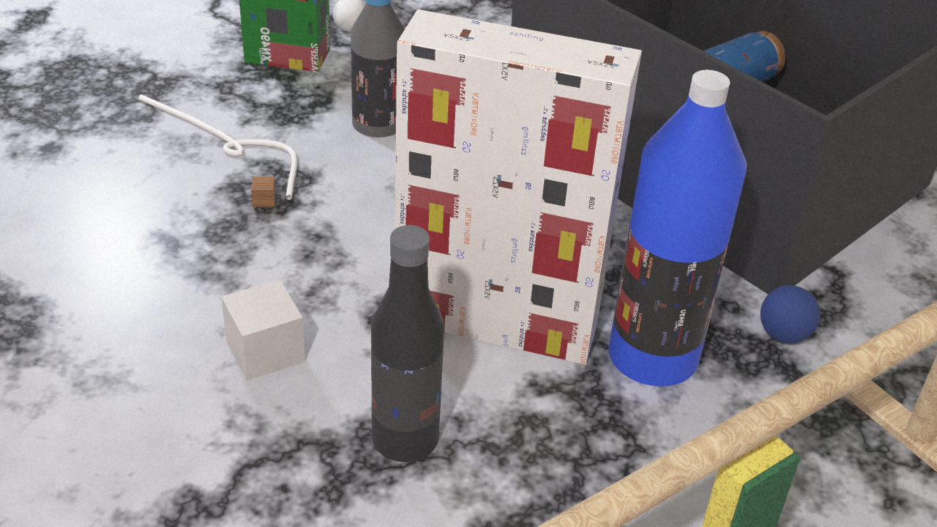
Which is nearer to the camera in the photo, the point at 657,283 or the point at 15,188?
the point at 657,283

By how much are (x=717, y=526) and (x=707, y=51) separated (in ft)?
2.127

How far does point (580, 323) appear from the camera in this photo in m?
1.136

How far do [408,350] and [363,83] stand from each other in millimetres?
499

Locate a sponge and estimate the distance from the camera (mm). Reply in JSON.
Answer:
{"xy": [752, 487], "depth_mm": 867}

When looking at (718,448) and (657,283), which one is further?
(657,283)

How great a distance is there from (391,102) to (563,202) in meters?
0.415

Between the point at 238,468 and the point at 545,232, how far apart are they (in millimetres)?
336

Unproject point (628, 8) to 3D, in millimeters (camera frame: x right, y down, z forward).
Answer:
(197, -315, 1510)

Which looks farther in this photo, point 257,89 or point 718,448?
point 257,89

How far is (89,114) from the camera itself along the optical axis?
144.0 cm

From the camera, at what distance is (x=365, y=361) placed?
1158 mm

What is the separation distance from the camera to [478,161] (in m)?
1.049

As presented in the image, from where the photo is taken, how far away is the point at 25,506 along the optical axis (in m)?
1.014

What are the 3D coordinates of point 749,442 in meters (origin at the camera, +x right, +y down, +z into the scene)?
(0.197, 0.126, 0.858)

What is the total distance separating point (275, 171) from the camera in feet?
4.508

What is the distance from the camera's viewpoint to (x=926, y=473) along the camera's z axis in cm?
108.8

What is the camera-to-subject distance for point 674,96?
48.62 inches
